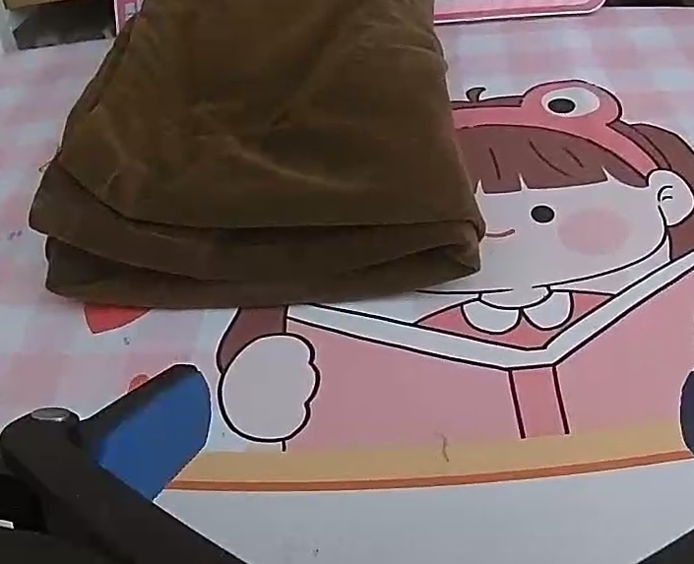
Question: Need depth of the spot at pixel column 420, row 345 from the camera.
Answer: about 24.6 cm

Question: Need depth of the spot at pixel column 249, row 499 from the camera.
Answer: about 21.3 cm

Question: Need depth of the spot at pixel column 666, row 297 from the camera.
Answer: about 24.4 cm

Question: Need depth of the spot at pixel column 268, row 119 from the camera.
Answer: about 28.7 cm

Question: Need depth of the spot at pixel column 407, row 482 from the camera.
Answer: about 21.0 cm

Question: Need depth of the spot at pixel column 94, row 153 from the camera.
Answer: about 26.3 cm

